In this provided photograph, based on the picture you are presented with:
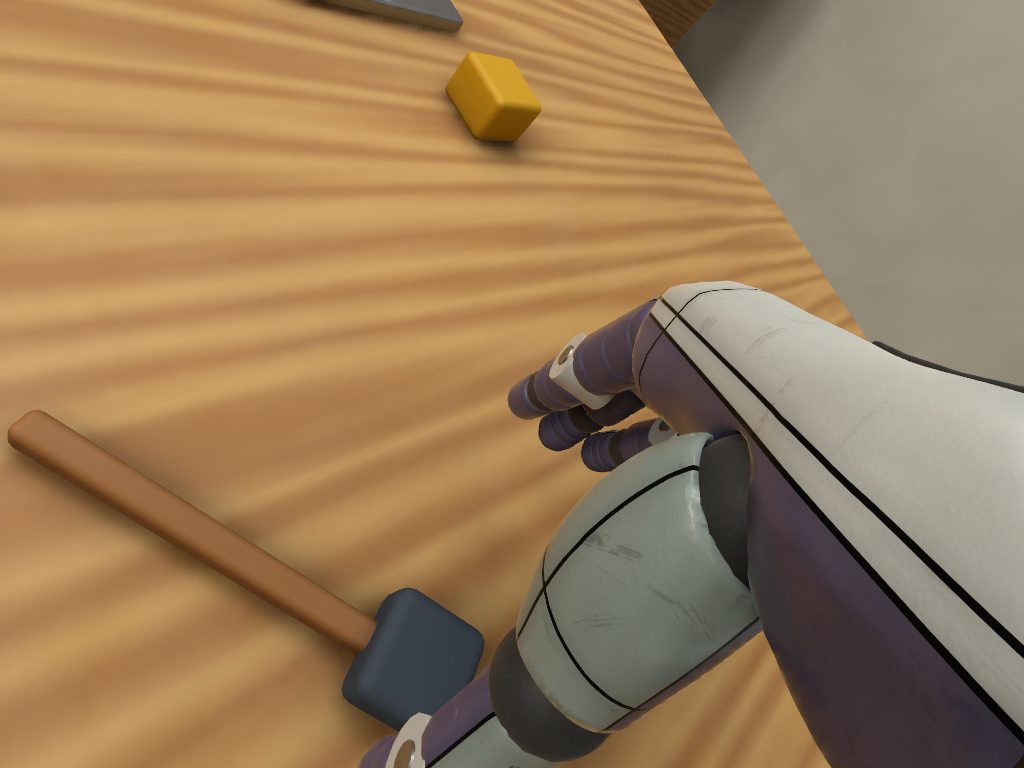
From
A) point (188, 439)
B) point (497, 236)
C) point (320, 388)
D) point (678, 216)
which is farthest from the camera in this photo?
point (678, 216)

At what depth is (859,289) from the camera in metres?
2.418

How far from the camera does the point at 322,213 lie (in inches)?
10.25

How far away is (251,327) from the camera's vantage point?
216mm

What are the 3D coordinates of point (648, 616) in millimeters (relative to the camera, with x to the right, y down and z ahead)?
(18, 31, 80)

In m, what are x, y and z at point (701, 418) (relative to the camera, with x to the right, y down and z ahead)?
(0.029, 0.005, 0.094)

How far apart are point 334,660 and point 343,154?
0.217 m

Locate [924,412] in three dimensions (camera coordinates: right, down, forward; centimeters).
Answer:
(4.2, 0.3, 6.2)

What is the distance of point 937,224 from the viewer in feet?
7.236

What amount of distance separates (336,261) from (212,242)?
0.157ft

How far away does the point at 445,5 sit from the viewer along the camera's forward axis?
39.0cm

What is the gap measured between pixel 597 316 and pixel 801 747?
0.781ft

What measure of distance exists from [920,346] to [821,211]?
0.644m

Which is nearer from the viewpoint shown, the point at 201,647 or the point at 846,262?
the point at 201,647

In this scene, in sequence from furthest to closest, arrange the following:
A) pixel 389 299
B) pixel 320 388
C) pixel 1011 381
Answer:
pixel 1011 381, pixel 389 299, pixel 320 388

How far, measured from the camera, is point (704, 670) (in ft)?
0.279

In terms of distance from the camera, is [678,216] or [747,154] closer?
[678,216]

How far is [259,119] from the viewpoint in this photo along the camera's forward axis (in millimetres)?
263

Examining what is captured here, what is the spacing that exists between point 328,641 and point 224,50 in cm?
25.1

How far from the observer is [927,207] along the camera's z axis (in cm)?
221.1

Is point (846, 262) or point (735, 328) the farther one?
point (846, 262)

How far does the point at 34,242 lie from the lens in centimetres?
18.5

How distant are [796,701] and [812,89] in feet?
9.162
